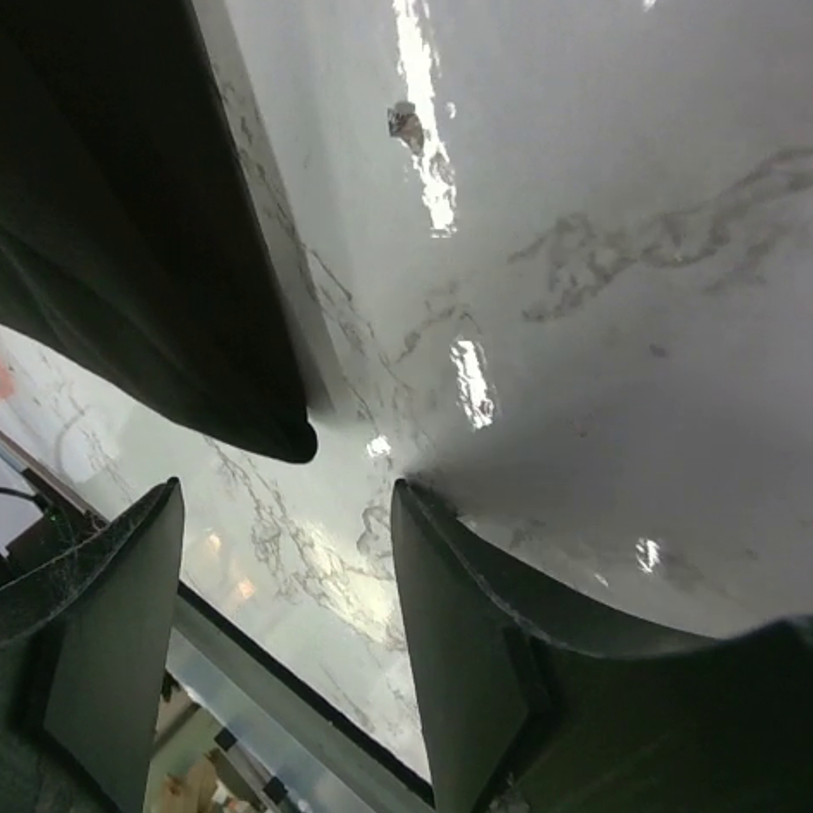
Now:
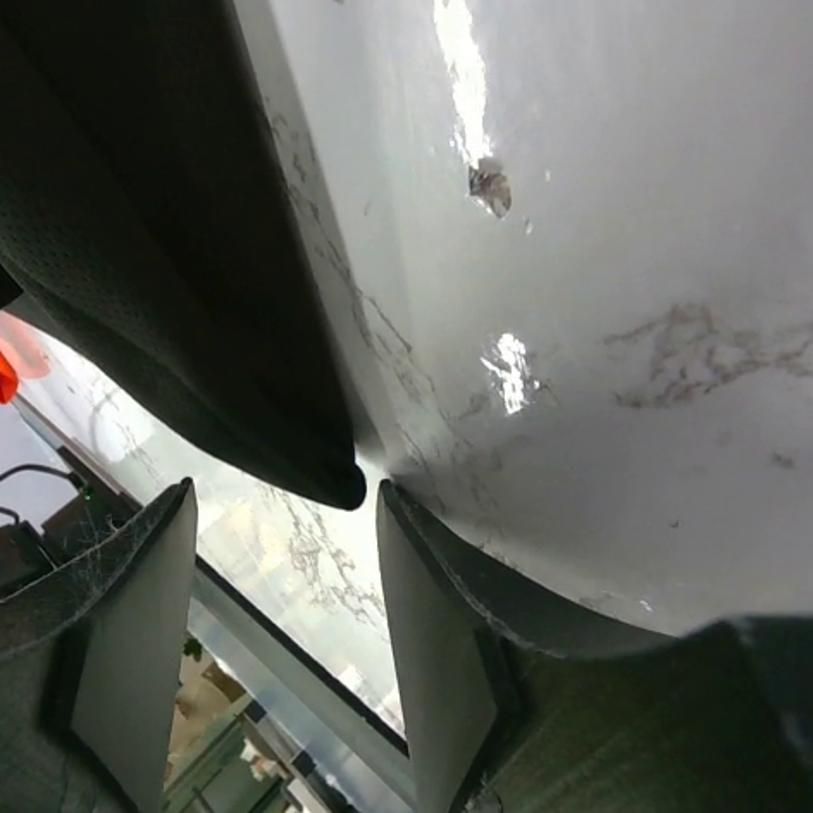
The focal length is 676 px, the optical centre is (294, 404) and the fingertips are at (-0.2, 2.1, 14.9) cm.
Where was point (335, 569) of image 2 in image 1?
[295, 551]
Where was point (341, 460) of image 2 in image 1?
[294, 419]
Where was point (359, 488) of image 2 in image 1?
[310, 444]
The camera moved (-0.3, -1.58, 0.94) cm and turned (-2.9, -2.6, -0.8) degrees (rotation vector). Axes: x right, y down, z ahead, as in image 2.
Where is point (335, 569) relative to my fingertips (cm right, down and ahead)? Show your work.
Same point in image 1: (295, 551)
Lens distortion: small
Without the rotation = (295, 551) rotated by (2.9, 2.6, 0.8) degrees = (324, 516)
Disparity in y = 516 - 569 = -53 px
Pixels from centre = 516 - 404 = 112 px
Depth = (focal length · move down - pixels from centre · move ahead) / disparity = (676 · (-1.58) - 112 · 0.94) / (-53) = (-1068.08 - 105.28) / (-53) = -1173.36 / (-53) = 22.1 cm
Right of the camera = (x - centre x) · depth / focal length = (335 - 294) · 22.1 / 676 = 1.3 cm
Down from the camera = (y - centre y) · depth / focal length = (569 - 404) · 22.1 / 676 = 5.4 cm
Offset = (right, down, depth) - fingertips = (1.3, 5.4, 22.1) - (-0.2, 2.1, 14.9) = (1.5, 3.3, 7.2) cm
Between the fingers? no
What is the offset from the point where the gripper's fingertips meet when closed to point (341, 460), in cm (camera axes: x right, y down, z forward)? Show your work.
Same point in image 1: (294, 419)
Lens distortion: small
Without the rotation = (294, 419) rotated by (2.9, 2.6, 0.8) degrees = (325, 385)
Disparity in y = 385 - 460 = -75 px
Pixels from centre = 385 - 404 = -19 px
Depth = (focal length · move down - pixels from centre · move ahead) / disparity = (676 · (-1.58) - (-19) · 0.94) / (-75) = (-1068.08 - (-17.86)) / (-75) = -1050.22 / (-75) = 14.0 cm
Right of the camera = (x - centre x) · depth / focal length = (341 - 294) · 14.0 / 676 = 1.0 cm
Down from the camera = (y - centre y) · depth / focal length = (460 - 404) · 14.0 / 676 = 1.2 cm
Offset = (right, down, depth) - fingertips = (1.0, 1.2, 14.0) - (-0.2, 2.1, 14.9) = (1.2, -0.9, -0.9) cm
Between the fingers? maybe
